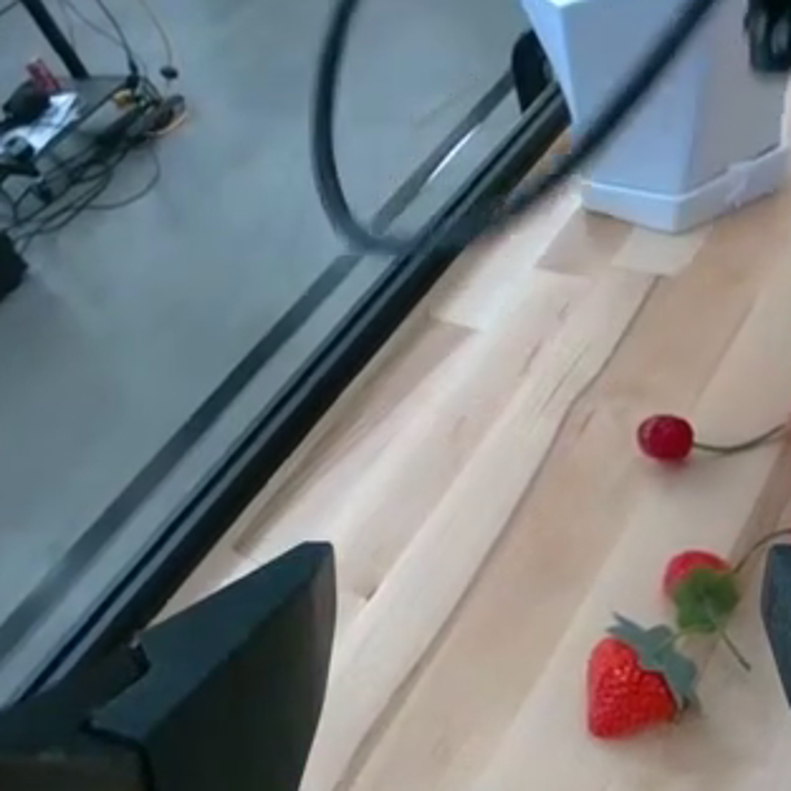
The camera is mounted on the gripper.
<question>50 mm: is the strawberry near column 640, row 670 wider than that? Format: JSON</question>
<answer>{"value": false}</answer>
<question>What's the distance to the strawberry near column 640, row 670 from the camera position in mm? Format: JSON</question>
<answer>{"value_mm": 282}</answer>
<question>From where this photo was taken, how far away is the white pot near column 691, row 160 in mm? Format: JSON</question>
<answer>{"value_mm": 431}</answer>
